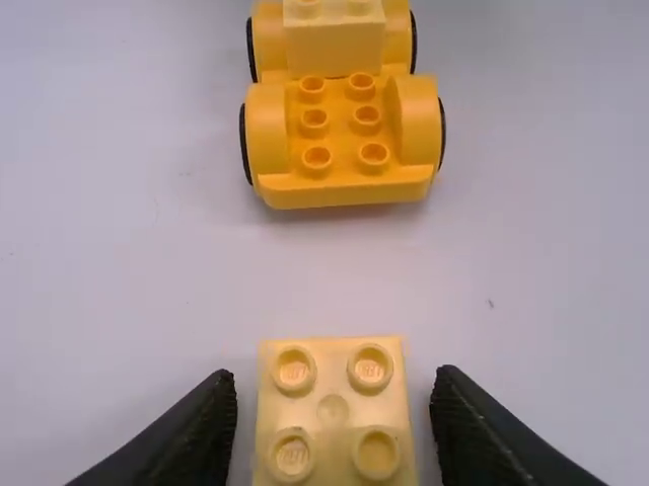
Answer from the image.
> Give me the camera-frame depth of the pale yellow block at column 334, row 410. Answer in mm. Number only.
81
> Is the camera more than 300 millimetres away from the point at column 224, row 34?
no
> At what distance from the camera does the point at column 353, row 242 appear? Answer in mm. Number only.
125
